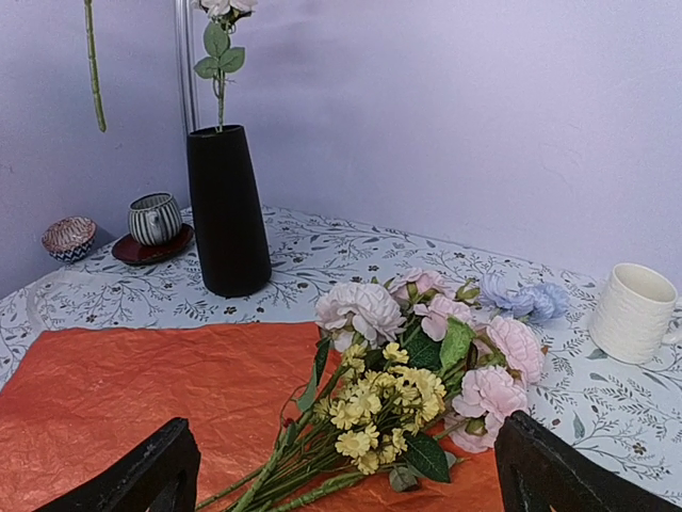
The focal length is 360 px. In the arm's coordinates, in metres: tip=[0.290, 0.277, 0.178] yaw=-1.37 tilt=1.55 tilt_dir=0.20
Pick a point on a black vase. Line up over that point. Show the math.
Black vase: at (224, 191)
Where the gripper would land: below the image
Offset right in the image ≈ -0.138 m
Offset up in the image ≈ 0.335 m
Image right, in the arm's axes = (cos(yaw), sin(yaw)) = (cos(-1.37), sin(-1.37)) = (0.199, -0.980)
Image up, in the arm's axes = (-sin(yaw), cos(yaw)) = (0.980, 0.199)
Move = offset right * image right + offset up * image up = -0.138 * (0.199, -0.980) + 0.335 * (0.980, 0.199) = (0.301, 0.202) m
Target = tip + move = (0.290, 0.277) + (0.301, 0.202) = (0.591, 0.479) m
Distance to move = sqrt(0.301^2 + 0.202^2) = 0.362 m
Lined up to begin with (within 0.02 m)? 0.362 >= 0.02, so no
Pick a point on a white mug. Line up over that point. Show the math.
White mug: at (629, 322)
Where the gripper would land: below the image
Offset right in the image ≈ 0.305 m
Offset up in the image ≈ 0.177 m
Image right, in the arm's axes = (cos(yaw), sin(yaw)) = (cos(-1.37), sin(-1.37)) = (0.199, -0.980)
Image up, in the arm's axes = (-sin(yaw), cos(yaw)) = (0.980, 0.199)
Move = offset right * image right + offset up * image up = 0.305 * (0.199, -0.980) + 0.177 * (0.980, 0.199) = (0.234, -0.264) m
Target = tip + move = (0.290, 0.277) + (0.234, -0.264) = (0.524, 0.013) m
Distance to move = sqrt(0.234^2 + (-0.264)^2) = 0.353 m
Lined up to begin with (within 0.02 m)? 0.353 >= 0.02, so no
